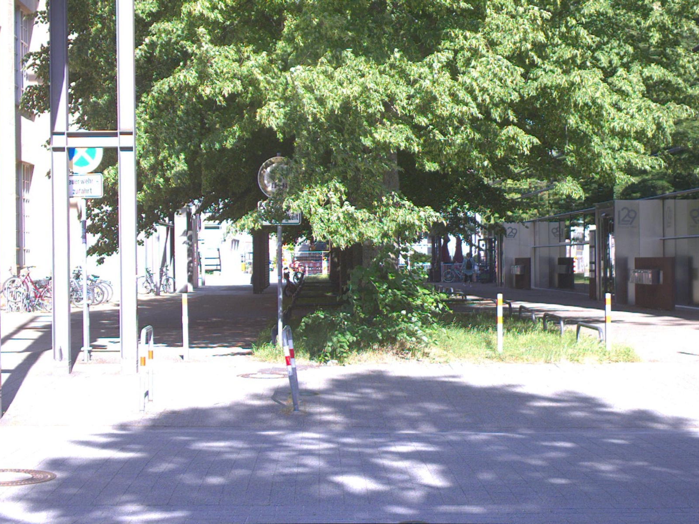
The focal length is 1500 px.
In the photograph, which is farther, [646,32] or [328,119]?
[646,32]

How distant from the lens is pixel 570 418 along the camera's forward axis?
15.2m

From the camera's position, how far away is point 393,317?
70.0 feet

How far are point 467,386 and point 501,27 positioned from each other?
436 centimetres

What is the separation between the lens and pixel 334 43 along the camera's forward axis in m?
18.1

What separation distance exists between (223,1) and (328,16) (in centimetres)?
148

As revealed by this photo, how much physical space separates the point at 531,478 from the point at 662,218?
28315 millimetres

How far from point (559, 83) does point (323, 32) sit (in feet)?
11.4

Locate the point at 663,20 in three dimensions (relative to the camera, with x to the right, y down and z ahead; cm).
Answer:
(488, -372, 2316)

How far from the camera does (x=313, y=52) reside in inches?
738

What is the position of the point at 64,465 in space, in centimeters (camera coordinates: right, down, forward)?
(-215, 152, 1130)

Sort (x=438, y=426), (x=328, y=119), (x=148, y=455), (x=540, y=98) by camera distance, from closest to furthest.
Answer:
(x=148, y=455)
(x=438, y=426)
(x=328, y=119)
(x=540, y=98)

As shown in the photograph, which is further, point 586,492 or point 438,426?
point 438,426

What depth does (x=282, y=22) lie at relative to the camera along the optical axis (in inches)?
862

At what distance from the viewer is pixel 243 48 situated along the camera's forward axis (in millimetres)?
19018

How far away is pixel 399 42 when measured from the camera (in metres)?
18.4

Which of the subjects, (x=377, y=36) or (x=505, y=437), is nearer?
(x=505, y=437)

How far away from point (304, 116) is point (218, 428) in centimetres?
495

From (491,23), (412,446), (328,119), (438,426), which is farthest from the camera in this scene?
(491,23)

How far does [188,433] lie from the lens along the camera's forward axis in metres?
13.8

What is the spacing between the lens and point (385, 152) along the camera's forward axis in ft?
70.0

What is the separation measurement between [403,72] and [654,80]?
657 cm

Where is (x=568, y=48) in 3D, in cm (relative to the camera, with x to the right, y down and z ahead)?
(292, -283, 1996)
